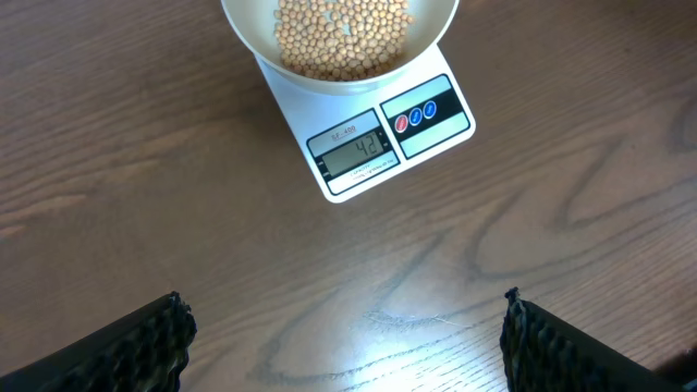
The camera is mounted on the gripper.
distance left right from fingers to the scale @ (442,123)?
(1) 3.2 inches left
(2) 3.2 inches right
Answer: 2
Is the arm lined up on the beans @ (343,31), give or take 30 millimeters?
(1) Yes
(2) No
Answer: 2
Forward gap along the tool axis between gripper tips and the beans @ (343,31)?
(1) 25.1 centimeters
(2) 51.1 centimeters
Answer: 1
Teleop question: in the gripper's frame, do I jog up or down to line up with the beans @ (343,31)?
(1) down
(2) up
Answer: 2
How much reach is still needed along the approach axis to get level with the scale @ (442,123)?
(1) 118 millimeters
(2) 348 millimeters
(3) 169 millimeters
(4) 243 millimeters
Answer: 4
